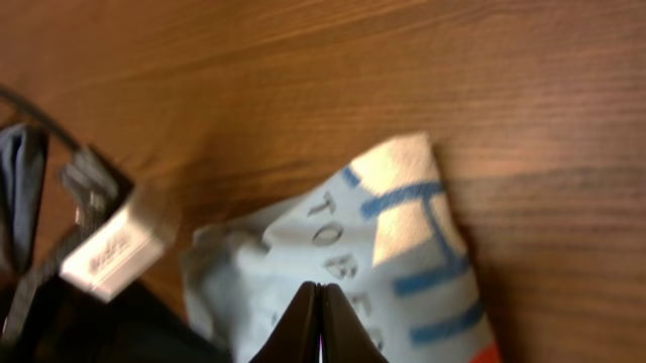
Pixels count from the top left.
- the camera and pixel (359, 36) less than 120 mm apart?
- no
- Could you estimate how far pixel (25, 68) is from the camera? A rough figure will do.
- approx. 525 mm
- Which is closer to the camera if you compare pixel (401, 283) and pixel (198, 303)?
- pixel (401, 283)
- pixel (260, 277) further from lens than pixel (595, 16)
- yes
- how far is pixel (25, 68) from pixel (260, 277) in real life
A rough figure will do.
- approx. 587 mm
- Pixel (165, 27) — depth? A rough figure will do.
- approx. 334 mm
